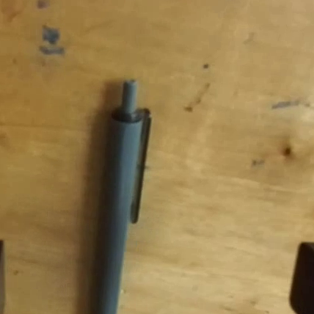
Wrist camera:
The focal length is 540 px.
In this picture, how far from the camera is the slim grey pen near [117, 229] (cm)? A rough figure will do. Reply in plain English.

The slim grey pen near [117, 229] appears at a camera distance of 20 centimetres.

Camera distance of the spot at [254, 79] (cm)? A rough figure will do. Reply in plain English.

Relative to the camera, the spot at [254, 79] sits at a depth of 19 centimetres.

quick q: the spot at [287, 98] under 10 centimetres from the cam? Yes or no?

no

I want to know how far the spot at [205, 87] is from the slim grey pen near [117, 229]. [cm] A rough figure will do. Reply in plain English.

The distance separating the spot at [205, 87] and the slim grey pen near [117, 229] is roughly 6 centimetres.

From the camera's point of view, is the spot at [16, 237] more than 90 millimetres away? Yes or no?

yes

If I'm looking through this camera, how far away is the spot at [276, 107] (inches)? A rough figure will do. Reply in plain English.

Relative to the camera, the spot at [276, 107] sits at a depth of 8 inches.

